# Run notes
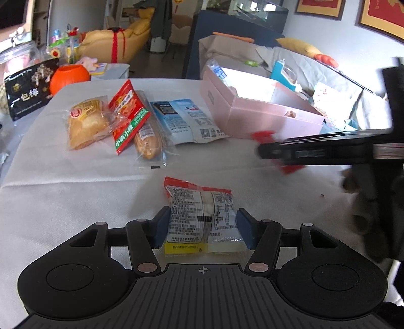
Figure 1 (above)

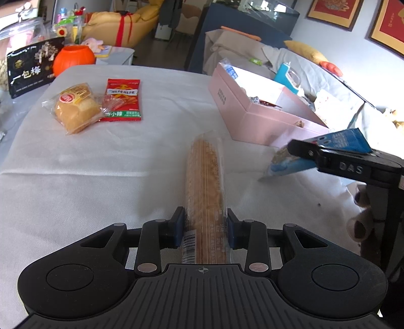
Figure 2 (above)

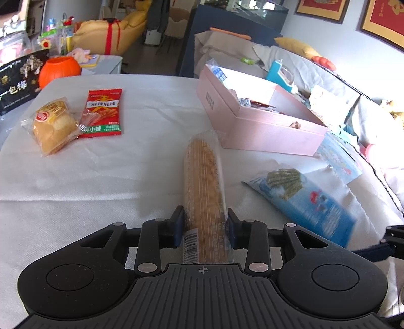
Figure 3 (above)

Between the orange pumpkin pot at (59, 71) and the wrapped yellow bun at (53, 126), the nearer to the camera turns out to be the wrapped yellow bun.
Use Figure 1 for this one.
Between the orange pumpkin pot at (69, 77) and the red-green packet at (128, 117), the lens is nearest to the red-green packet.
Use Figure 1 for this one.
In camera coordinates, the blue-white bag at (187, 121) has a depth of 10.5 inches.
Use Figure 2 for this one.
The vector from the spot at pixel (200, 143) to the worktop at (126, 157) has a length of 3.2 inches.
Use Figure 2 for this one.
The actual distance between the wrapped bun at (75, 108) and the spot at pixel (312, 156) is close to 10.5 inches.
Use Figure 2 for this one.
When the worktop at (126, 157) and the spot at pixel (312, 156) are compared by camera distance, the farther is the worktop at (126, 157).
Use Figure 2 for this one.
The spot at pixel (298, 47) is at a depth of 49.6 inches.
